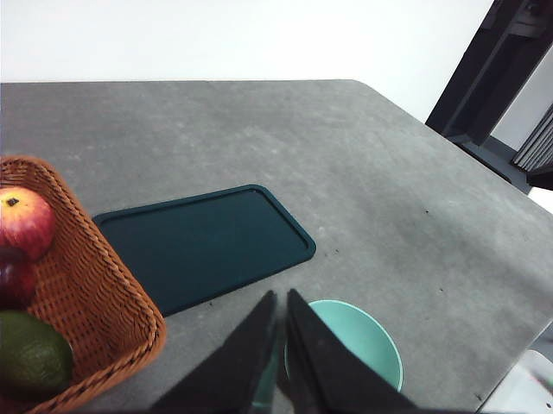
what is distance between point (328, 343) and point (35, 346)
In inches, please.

11.6 in

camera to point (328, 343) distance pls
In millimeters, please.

88 mm

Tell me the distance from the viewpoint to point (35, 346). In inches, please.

11.7 in

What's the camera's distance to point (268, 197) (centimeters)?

61.3 cm

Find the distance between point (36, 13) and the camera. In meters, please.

0.594 m

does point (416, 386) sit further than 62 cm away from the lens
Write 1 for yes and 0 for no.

0

